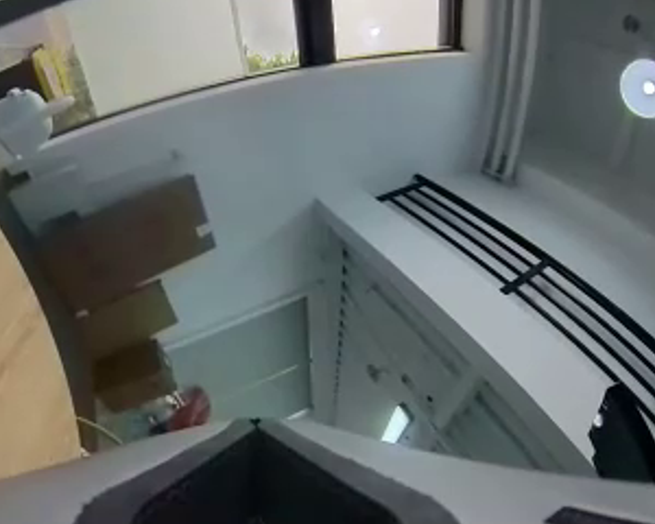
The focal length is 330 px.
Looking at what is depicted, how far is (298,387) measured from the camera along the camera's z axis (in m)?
4.614

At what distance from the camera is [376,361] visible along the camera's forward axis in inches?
133.24

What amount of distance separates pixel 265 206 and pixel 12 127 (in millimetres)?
2480

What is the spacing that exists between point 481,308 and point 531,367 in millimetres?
469

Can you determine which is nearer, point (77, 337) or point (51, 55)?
point (51, 55)

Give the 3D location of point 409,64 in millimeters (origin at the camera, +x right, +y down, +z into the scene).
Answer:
(774, -1720, 2697)

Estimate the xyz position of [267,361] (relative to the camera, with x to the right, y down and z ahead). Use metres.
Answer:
(-0.717, 1.239, 3.949)

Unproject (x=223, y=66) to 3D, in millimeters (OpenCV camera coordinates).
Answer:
(-738, -1506, 2211)

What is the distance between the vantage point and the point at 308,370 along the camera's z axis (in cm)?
449.2

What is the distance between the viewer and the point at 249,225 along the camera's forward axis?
2705mm

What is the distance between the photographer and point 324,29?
7.870 ft

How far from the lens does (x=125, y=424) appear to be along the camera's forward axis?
119.82 inches

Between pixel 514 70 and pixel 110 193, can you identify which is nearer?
pixel 110 193

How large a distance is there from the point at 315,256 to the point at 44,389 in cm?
296.9

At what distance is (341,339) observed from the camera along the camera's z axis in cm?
405.3

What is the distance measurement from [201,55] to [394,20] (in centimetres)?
181.9

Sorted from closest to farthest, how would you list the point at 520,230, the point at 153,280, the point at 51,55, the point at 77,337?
the point at 51,55 → the point at 77,337 → the point at 153,280 → the point at 520,230

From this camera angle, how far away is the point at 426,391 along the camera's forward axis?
2.722 m

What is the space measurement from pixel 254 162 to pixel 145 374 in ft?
7.108

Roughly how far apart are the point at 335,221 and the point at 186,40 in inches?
72.25

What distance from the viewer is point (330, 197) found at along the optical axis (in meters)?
2.926

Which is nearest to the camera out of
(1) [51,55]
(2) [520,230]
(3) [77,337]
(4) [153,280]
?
(1) [51,55]

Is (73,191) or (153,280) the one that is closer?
(73,191)
